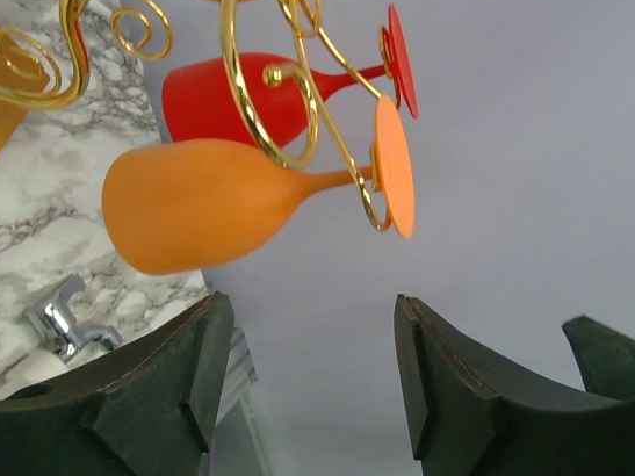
What's the distance to pixel (430, 159) from the camera position? No need to be exact. Reply in plain English.
I'd say 487mm.

Give me the depth of pixel (394, 116). No need to be exact. Reply in plain English.
Estimated at 249mm.

How far away does pixel (634, 322) sit from the point where this was shot? No need to be exact. Reply in plain English.
I'd say 455mm.

Say the depth of pixel (247, 314). No need to be exact. Reply in plain English.
Roughly 660mm from the viewpoint.

